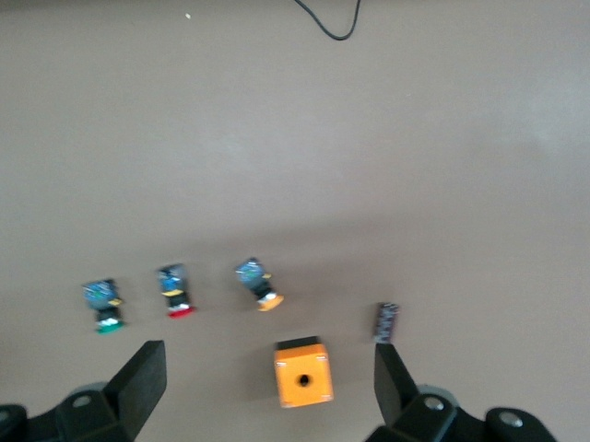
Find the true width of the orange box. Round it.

0.08 m

